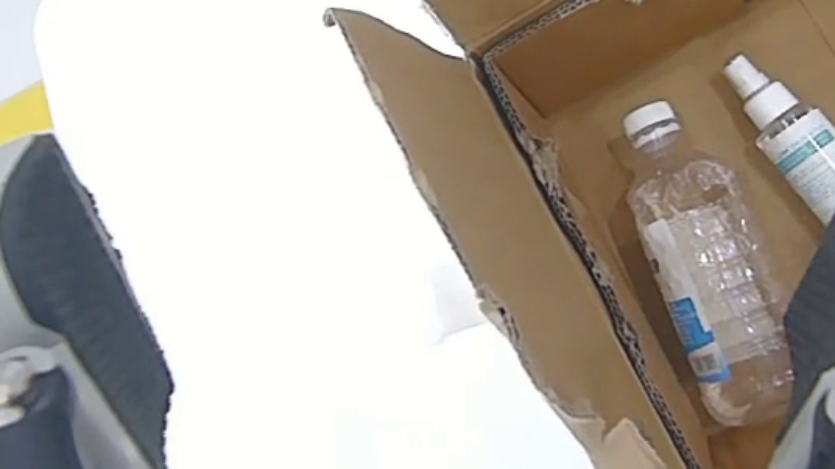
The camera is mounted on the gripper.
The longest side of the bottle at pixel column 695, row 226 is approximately 19 cm.
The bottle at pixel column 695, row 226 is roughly 6 cm across.
